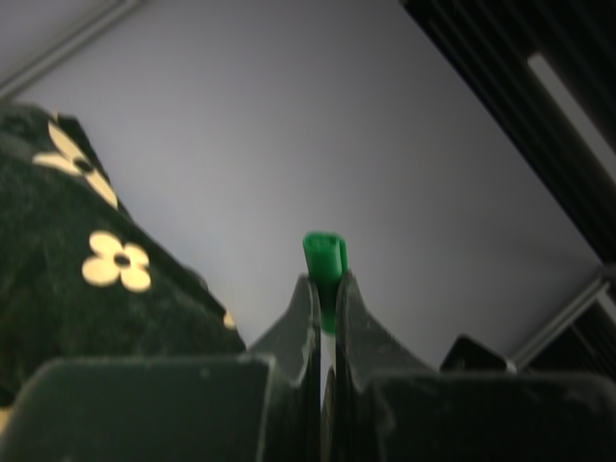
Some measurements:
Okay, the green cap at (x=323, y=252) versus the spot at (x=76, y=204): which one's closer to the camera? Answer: the green cap at (x=323, y=252)
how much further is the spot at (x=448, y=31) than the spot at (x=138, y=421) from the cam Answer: 246.5 cm
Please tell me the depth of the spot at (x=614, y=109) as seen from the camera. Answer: 184.9 cm
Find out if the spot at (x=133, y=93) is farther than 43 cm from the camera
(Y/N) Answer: Y
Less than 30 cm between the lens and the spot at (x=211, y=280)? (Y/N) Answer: N
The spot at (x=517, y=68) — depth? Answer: 222.1 cm
